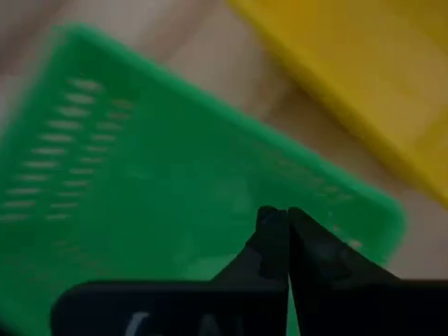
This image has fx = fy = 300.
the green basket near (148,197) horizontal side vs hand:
Left.
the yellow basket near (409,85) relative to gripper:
Right by 72 millimetres / up by 43 millimetres / forward by 78 millimetres.
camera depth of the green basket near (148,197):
180 millimetres.
